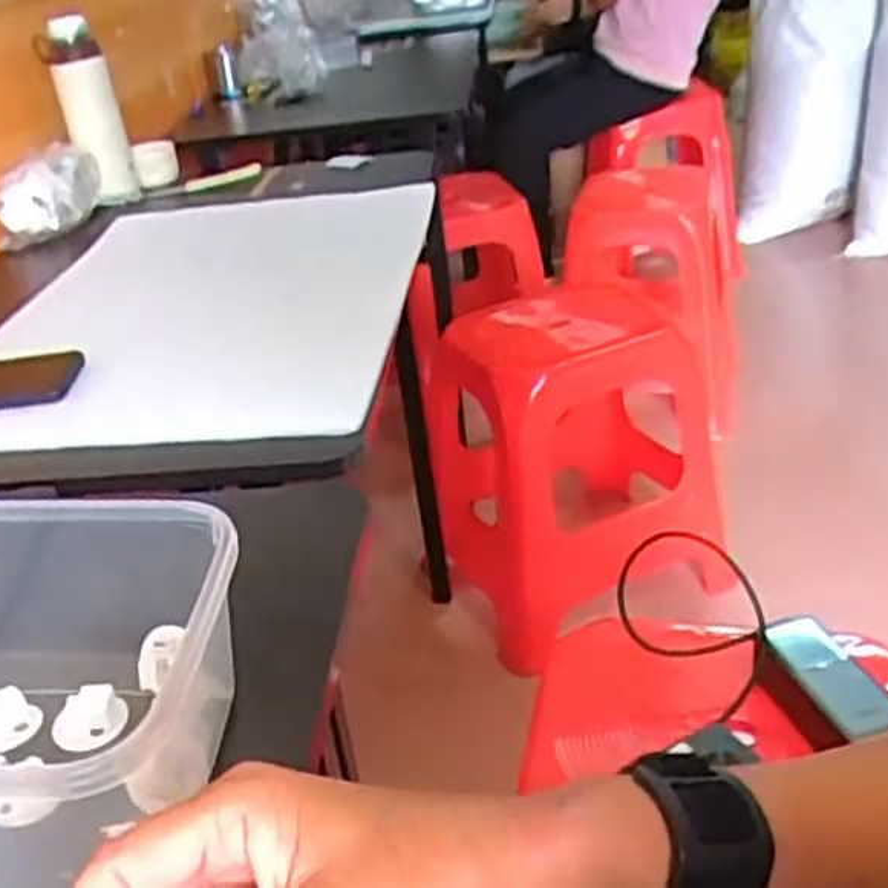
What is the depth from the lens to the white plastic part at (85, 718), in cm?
45.8
